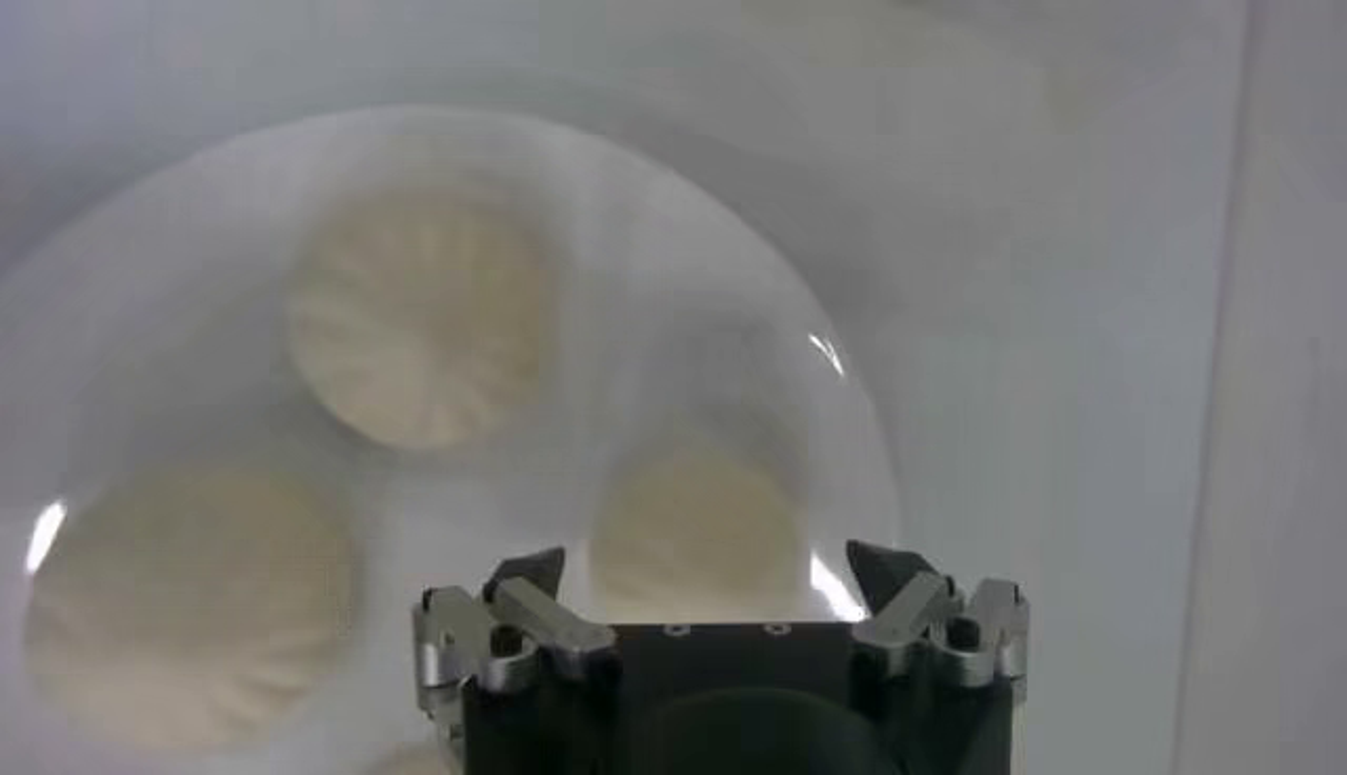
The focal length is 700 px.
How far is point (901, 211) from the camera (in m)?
0.296
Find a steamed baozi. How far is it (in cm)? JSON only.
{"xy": [430, 316], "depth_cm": 22.9}
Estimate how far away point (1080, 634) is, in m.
0.337
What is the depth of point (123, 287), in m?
0.193
